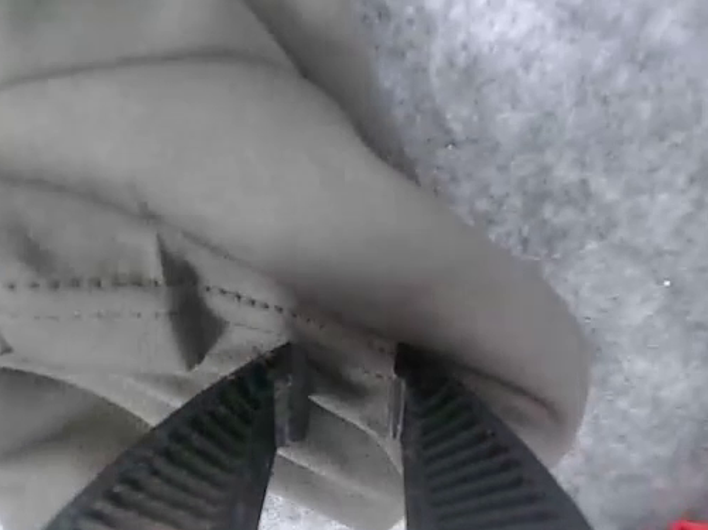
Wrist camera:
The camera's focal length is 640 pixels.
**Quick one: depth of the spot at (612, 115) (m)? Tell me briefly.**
The distance between the lens and the spot at (612, 115) is 0.13 m.

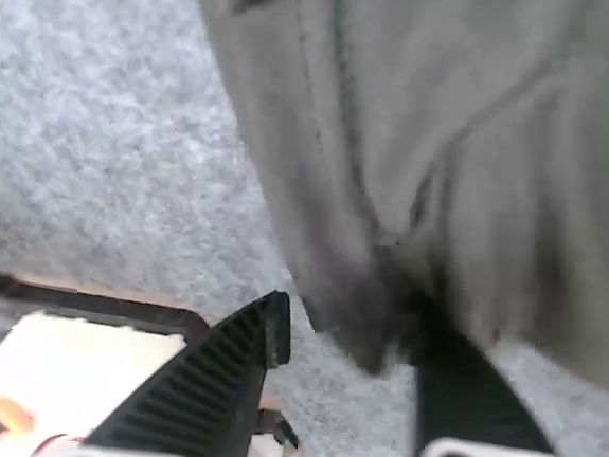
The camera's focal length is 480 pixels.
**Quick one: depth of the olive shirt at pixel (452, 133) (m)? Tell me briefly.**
The distance between the lens and the olive shirt at pixel (452, 133) is 0.09 m.

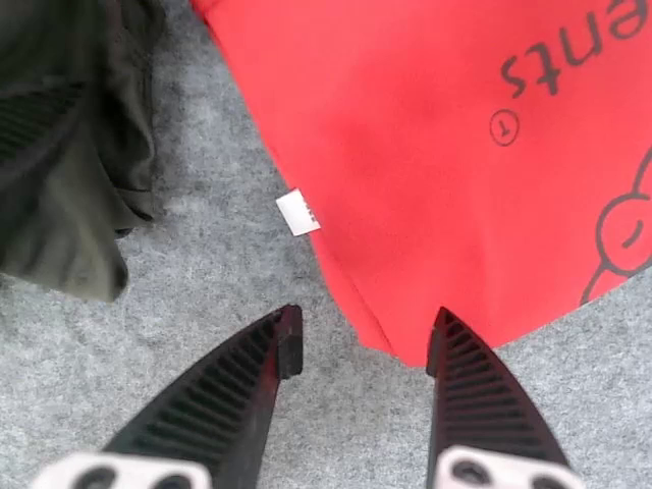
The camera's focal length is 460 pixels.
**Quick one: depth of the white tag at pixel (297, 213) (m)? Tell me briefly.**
The distance between the lens and the white tag at pixel (297, 213) is 0.15 m.

